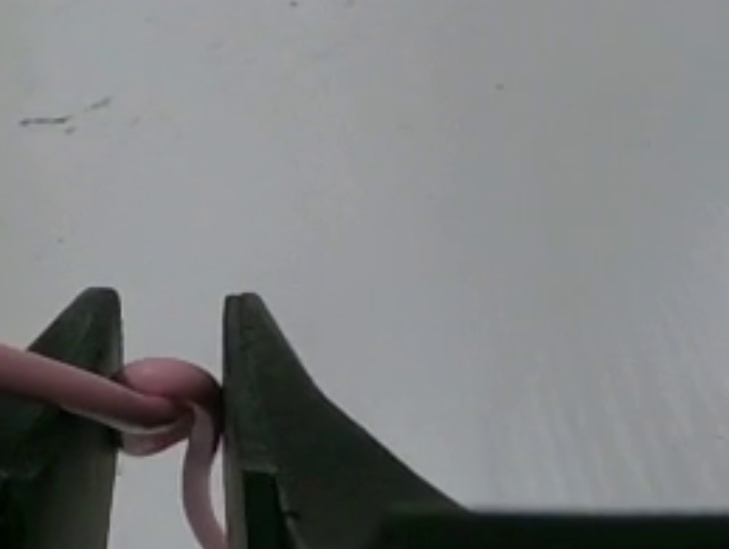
What's the distance to pixel (108,260) from the camera position (centimeters)?
30.1 cm
Tell me the distance from the viewpoint to pixel (375,105). Report lengths in centimeters.
27.4 cm
depth from camera for pixel (398,536)
Report lengths in centimeters.
3.5 cm
